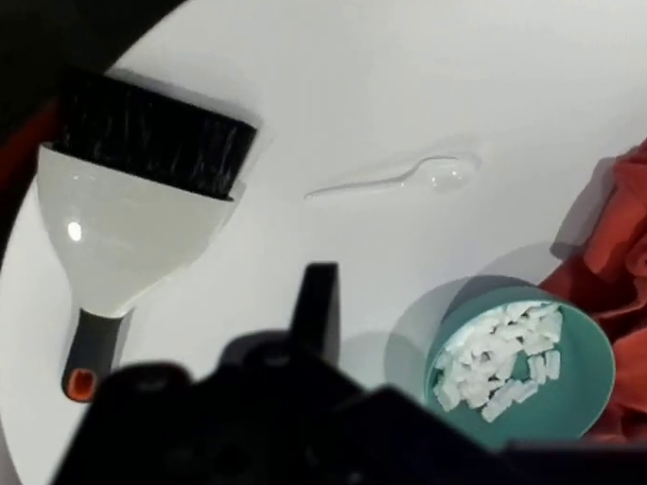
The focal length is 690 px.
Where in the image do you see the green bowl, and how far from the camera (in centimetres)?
(582, 380), 63.0 cm

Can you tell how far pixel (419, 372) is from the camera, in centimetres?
Its depth is about 67.1 cm.

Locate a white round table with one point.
(464, 40)

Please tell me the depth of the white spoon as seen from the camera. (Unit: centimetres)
Around 58.7 cm.

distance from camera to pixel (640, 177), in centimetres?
It's roughly 56.1 cm from the lens.

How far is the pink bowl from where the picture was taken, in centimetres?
I can't see the pink bowl here.

